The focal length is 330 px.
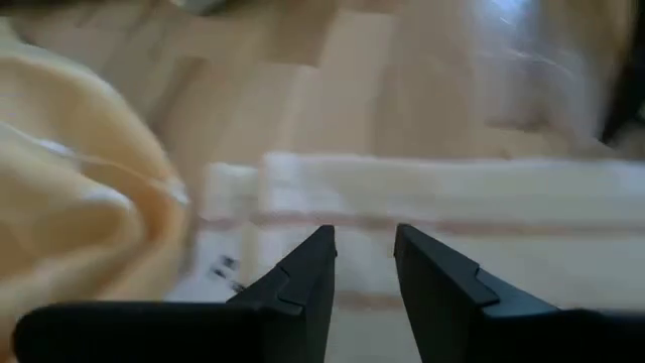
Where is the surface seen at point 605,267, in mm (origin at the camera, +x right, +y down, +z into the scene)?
(117, 35, 135)

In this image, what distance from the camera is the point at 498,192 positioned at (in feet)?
0.501

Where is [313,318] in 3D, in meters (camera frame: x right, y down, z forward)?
(-0.002, 0.028, 0.068)

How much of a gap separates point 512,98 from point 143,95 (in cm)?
21.1

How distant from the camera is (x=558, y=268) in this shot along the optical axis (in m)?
0.135

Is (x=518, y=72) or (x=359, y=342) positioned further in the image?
(x=518, y=72)

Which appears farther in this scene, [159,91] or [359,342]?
[159,91]

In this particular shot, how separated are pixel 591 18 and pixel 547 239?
0.159 meters

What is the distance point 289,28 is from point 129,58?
10.4cm

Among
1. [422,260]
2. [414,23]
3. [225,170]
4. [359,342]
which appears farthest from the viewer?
[414,23]

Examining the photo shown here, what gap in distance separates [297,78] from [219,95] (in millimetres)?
47

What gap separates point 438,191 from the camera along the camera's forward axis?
0.507 feet

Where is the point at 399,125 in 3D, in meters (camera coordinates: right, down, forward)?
(0.040, -0.031, 0.173)

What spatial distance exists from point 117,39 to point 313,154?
0.163m

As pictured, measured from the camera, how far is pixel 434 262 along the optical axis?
0.245ft

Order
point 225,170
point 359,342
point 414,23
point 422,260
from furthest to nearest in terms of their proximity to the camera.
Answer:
point 414,23 → point 225,170 → point 359,342 → point 422,260

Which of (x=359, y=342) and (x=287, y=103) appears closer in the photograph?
(x=359, y=342)

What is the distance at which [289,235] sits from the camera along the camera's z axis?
0.148m

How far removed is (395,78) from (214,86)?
10.6cm

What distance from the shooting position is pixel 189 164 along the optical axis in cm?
16.8

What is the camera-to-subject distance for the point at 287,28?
21.3cm

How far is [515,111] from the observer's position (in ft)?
0.570

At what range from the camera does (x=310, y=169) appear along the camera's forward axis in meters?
0.163
